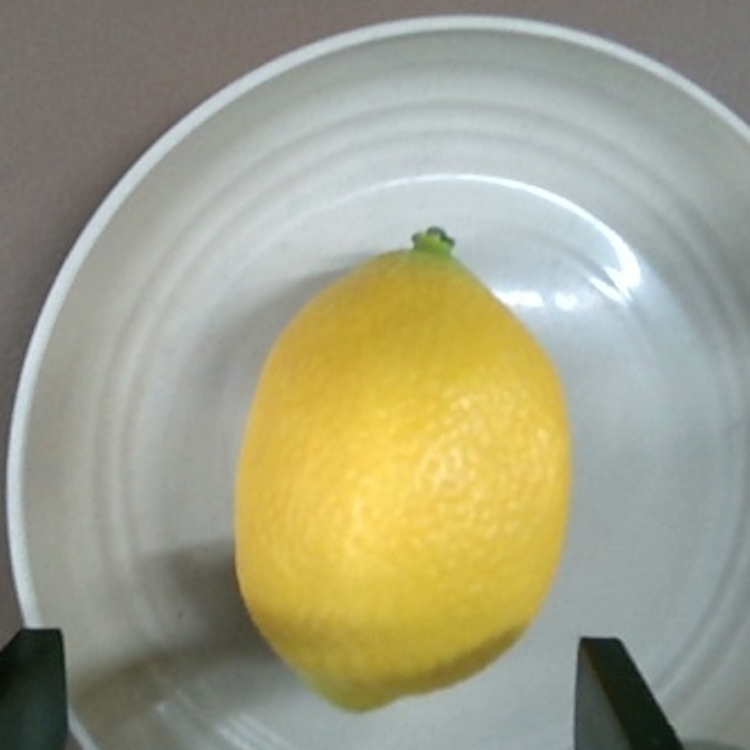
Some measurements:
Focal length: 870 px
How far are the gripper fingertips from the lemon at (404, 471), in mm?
51

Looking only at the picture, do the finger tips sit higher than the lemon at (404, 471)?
no

